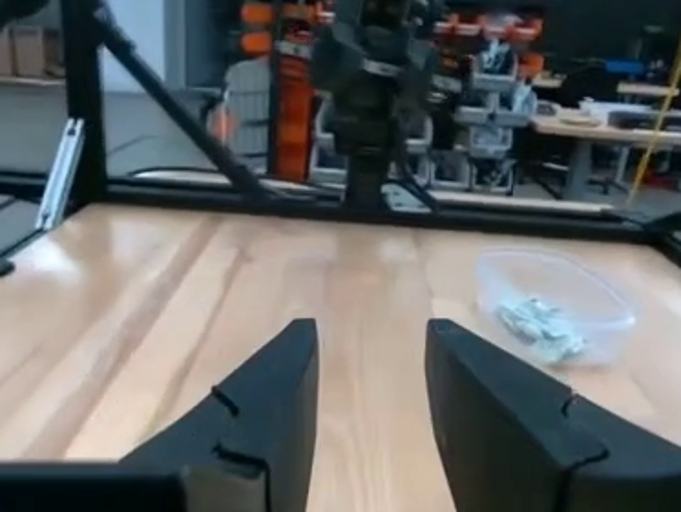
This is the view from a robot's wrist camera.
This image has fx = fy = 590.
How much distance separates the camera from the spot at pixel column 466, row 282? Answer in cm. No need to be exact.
61 centimeters.
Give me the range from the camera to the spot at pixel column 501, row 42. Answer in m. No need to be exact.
2.15 meters.
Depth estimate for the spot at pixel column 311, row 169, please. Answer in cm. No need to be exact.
251 centimeters.
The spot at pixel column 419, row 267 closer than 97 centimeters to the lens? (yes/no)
Yes.
